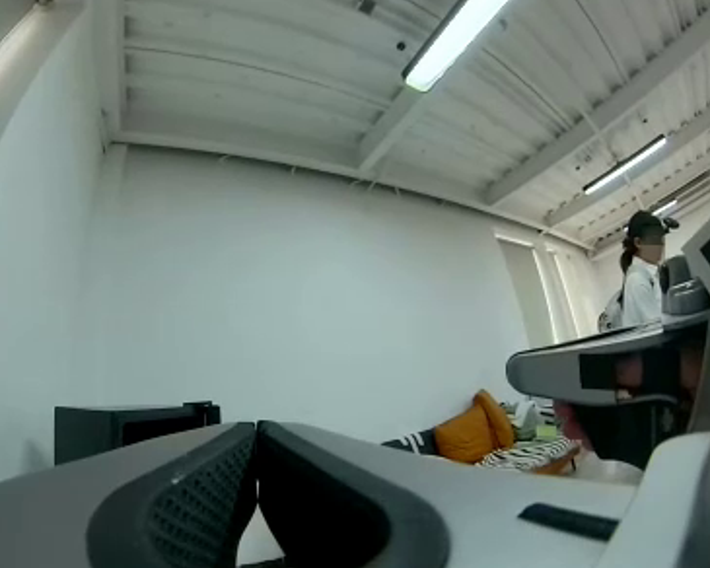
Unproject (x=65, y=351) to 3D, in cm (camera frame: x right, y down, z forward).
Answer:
(-144.8, 37.1, 100.1)

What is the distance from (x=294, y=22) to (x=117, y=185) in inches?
62.34

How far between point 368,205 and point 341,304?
1070 mm

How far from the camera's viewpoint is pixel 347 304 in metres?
2.286

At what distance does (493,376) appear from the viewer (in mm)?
3040

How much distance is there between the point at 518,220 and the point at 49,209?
5.160 meters

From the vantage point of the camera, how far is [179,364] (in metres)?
1.467

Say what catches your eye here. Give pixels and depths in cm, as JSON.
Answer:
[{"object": "fridge", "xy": [135, 426], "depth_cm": 66.4}]

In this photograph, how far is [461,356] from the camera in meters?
2.834

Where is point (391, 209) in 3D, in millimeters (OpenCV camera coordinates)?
(380, -734, 2967)

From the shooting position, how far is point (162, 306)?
4.915ft

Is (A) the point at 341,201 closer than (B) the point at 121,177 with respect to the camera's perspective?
No

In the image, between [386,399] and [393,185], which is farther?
[393,185]

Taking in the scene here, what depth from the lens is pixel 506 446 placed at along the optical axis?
2347 mm

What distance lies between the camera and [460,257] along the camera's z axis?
3334 mm

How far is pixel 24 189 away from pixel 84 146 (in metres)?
0.800

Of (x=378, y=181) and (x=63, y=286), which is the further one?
(x=378, y=181)

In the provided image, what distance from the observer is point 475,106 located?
2404mm
